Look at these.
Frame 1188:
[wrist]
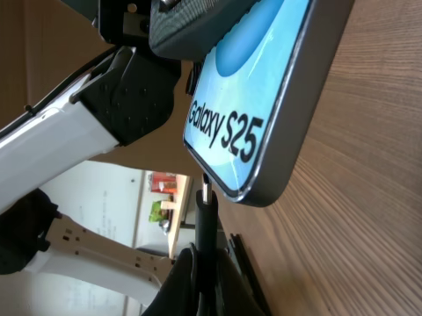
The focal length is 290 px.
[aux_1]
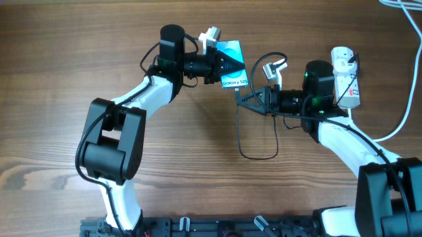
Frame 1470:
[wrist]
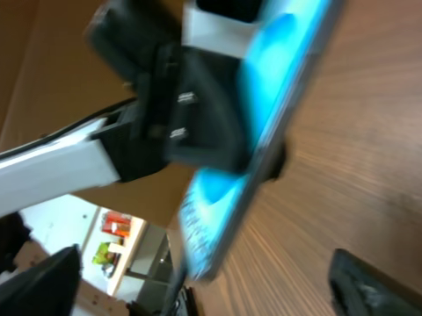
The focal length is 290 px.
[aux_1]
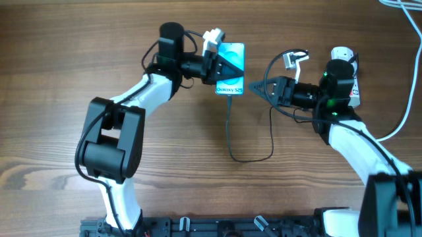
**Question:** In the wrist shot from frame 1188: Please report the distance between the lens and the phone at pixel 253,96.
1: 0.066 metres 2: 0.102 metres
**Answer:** 1

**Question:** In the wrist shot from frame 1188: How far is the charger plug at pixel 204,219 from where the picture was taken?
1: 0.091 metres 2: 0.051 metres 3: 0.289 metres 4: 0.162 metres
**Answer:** 1

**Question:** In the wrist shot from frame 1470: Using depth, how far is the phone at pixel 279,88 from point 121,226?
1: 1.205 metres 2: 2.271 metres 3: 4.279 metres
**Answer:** 2

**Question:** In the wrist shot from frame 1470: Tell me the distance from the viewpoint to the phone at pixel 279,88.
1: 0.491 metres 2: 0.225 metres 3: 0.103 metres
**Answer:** 3

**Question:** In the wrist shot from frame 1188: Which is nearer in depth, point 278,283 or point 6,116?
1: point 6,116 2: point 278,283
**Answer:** 2

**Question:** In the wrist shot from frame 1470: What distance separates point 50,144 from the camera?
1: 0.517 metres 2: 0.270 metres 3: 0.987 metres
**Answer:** 2

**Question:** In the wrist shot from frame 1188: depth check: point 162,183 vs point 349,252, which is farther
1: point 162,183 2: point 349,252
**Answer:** 1

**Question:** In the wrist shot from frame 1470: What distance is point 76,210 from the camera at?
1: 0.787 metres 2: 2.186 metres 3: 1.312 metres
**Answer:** 2

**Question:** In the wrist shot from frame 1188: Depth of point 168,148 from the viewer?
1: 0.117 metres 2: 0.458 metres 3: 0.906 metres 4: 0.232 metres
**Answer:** 3

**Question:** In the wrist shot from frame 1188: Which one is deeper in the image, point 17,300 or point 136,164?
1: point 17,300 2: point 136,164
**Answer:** 1

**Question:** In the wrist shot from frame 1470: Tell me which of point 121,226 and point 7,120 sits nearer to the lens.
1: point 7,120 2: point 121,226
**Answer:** 1

